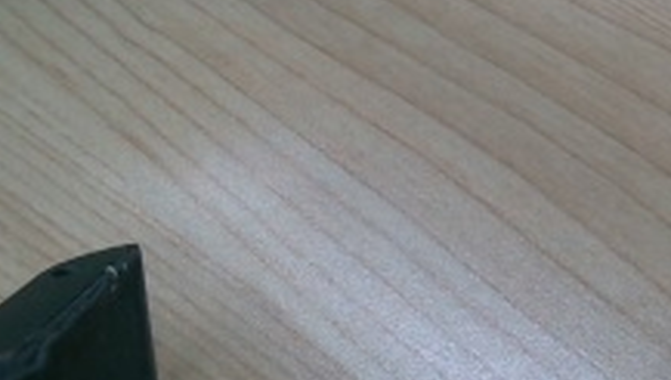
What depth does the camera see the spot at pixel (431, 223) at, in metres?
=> about 0.110 m
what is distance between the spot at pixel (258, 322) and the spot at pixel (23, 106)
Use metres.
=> about 0.063 m
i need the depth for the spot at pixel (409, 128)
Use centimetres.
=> about 12.0 cm
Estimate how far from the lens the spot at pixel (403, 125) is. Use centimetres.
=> about 12.0 cm
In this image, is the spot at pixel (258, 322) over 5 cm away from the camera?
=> yes
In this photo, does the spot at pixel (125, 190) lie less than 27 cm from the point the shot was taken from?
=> yes
